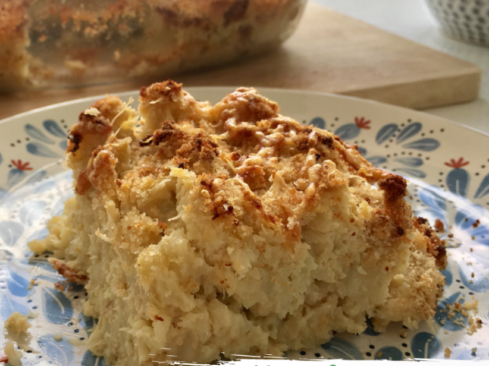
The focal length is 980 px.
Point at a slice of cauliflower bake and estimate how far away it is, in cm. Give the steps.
Position in the image: (234, 232)
Endpoints: (66, 208), (444, 262)
Apparent size = √((444 - 66)² + (262 - 208)²) = 382 px
True size ≈ 10.0 cm
Depth = focal length × true size / apparent size = 980 × 10.0 / 382 = 25.7 cm
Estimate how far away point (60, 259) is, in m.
0.280
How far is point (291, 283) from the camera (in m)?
0.253
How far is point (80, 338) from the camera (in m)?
0.256
